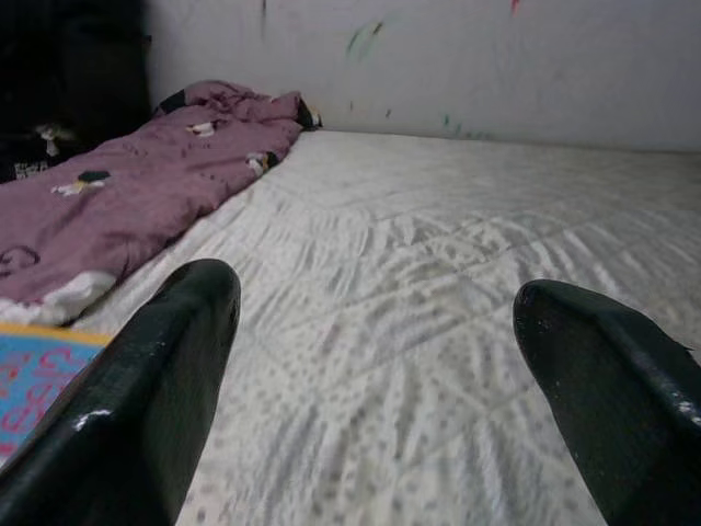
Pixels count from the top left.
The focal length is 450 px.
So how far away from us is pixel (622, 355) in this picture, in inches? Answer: Approx. 2.6 inches.
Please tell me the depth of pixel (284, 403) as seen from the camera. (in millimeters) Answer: Approx. 357 millimeters.
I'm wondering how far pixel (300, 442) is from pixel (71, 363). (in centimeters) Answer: Approx. 21.2 centimeters.
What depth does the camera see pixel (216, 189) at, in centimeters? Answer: Approx. 77.9 centimeters.
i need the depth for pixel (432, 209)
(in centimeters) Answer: Approx. 77.8 centimeters.
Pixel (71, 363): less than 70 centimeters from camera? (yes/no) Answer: Yes.
